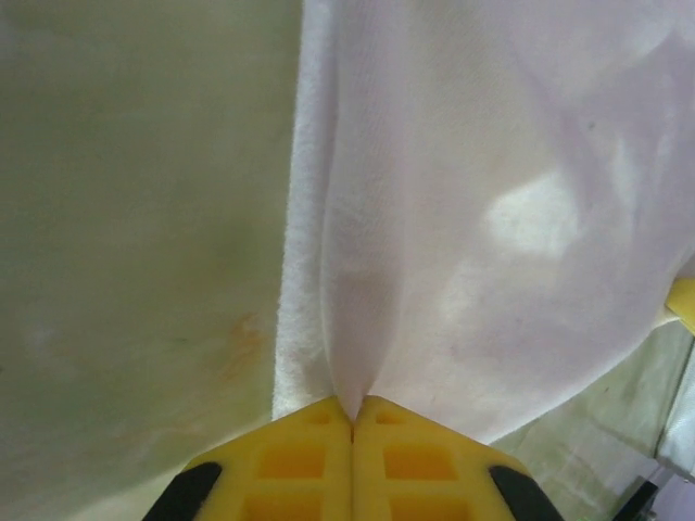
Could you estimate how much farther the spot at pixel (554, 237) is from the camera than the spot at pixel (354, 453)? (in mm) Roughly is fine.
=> roughly 85 millimeters
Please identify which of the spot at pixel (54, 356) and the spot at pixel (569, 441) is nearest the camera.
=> the spot at pixel (54, 356)
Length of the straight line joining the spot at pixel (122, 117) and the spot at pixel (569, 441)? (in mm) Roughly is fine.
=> roughly 263 millimeters
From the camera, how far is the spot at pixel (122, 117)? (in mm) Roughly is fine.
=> roughly 61 millimeters
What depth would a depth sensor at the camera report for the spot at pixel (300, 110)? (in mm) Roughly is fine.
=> roughly 79 millimeters
